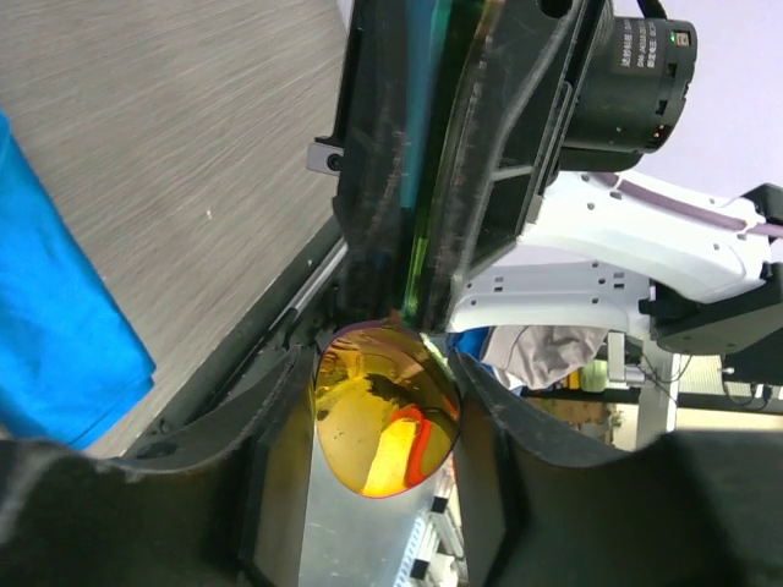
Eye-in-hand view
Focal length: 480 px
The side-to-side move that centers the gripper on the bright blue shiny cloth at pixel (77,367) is 18.9 cm left.
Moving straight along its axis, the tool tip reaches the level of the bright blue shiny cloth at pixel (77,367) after 7.3 cm.
